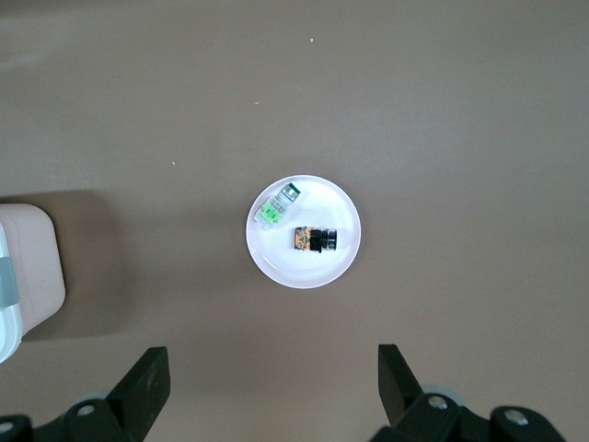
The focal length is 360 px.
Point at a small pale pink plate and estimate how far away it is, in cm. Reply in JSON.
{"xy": [304, 269], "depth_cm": 59.7}
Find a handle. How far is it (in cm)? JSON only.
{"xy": [7, 283], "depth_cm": 46.3}
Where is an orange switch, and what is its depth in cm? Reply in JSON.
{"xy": [317, 238], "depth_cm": 56.8}
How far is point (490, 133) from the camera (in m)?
0.563
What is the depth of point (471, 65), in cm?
55.1
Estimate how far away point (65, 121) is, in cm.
58.5
